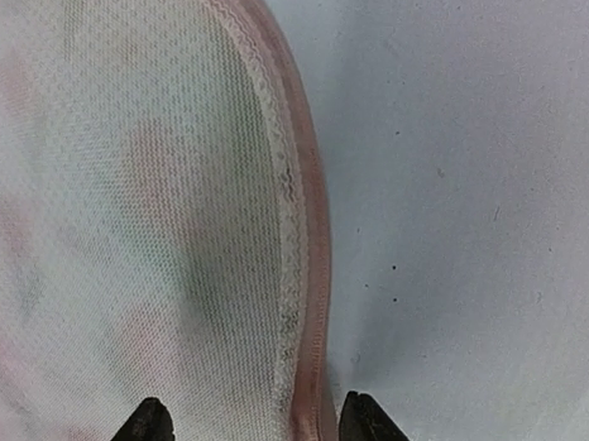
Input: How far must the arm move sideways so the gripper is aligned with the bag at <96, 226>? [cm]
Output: 4.1 centimeters left
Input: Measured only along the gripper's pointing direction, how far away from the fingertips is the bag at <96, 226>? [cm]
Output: approximately 3.0 centimeters
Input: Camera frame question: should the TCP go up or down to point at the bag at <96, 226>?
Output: up
